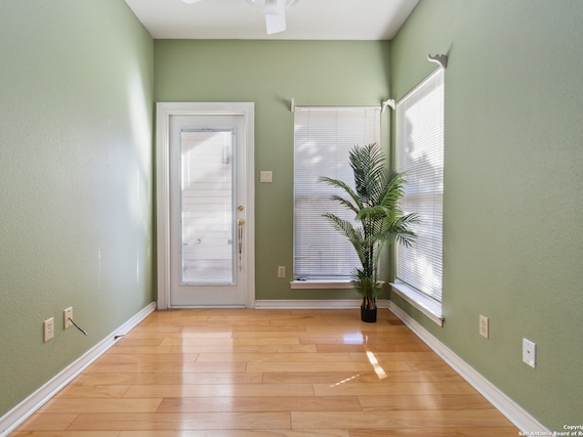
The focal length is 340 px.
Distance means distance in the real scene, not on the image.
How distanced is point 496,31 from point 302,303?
8.55 ft

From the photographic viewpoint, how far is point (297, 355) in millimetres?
2308

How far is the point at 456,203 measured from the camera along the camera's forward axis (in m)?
2.19

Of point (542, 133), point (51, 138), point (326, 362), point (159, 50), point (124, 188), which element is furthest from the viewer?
point (159, 50)

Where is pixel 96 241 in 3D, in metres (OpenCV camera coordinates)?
(-1.31, 0.15, 2.23)

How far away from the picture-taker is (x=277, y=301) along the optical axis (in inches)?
133

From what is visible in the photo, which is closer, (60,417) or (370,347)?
(60,417)

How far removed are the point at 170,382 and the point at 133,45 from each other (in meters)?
2.66

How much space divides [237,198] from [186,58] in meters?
1.45

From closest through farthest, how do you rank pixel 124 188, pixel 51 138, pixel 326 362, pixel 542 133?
pixel 542 133 → pixel 51 138 → pixel 326 362 → pixel 124 188

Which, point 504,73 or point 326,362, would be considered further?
point 326,362

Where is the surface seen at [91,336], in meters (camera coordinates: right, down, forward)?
(-1.32, 0.78, 2.19)

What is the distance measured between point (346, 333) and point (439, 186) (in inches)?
52.3

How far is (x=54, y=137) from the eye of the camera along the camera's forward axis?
180 cm

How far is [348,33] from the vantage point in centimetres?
322

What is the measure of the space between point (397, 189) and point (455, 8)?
1265 mm

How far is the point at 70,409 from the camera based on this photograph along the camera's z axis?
1657 mm

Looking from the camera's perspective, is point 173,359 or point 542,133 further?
point 173,359

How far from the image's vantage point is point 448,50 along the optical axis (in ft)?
7.43

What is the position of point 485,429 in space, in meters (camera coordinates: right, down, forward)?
(0.88, 0.96, 1.57)

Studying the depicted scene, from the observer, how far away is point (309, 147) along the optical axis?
3373mm

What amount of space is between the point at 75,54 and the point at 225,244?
198 centimetres

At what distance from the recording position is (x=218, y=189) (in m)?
3.38
